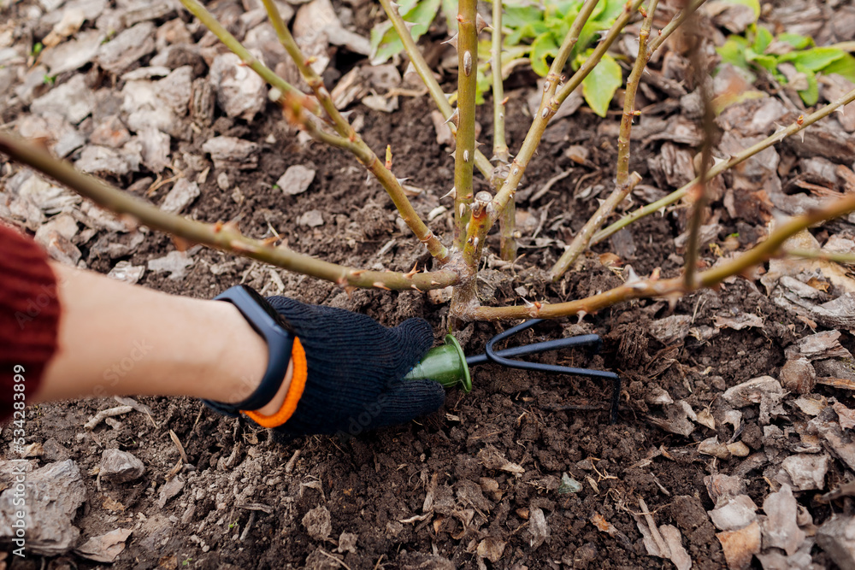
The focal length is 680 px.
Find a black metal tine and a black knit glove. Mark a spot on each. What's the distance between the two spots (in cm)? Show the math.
Black metal tine: pixel (539, 348), depth ~ 50.1 cm
Black knit glove: pixel (356, 370), depth ~ 45.6 cm
Gap across the image ~ 13.0 cm
Depth gap = 50.1 - 45.6 = 4.5 cm
Distance = sqrt(gap across the image**2 + depth gap**2) = sqrt(13.0**2 + 4.5**2) = 13.8 cm
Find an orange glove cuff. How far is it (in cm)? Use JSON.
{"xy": [291, 390], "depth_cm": 42.2}
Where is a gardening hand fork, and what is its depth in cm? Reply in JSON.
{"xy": [458, 363], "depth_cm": 48.6}
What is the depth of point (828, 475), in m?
0.467
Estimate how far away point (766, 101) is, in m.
0.676
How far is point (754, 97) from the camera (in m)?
0.679
